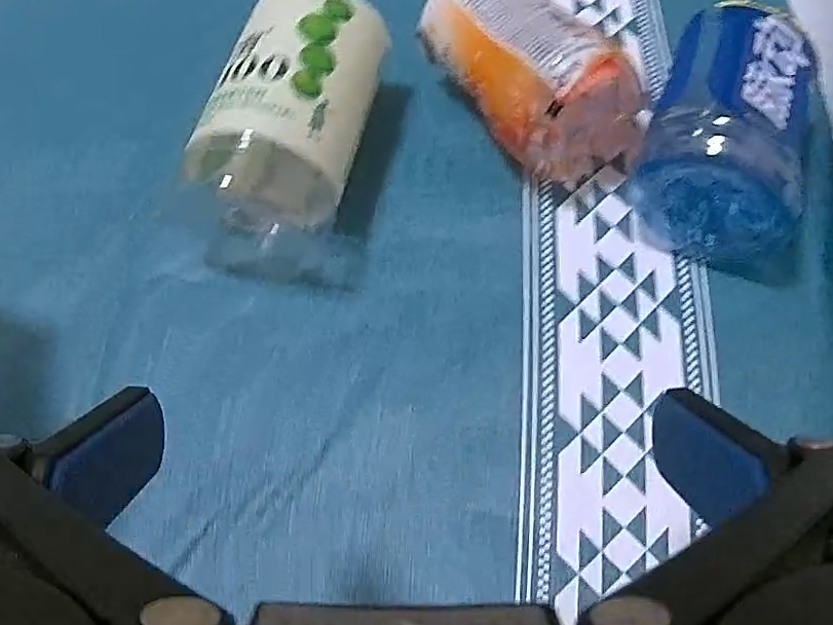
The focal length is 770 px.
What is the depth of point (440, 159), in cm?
32.2
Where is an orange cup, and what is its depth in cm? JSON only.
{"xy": [530, 75], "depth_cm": 27.2}
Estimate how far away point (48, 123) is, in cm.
36.5
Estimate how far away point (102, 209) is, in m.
0.329
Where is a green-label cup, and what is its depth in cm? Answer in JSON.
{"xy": [294, 95], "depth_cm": 27.2}
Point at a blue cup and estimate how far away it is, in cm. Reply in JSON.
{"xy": [735, 125], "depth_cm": 24.1}
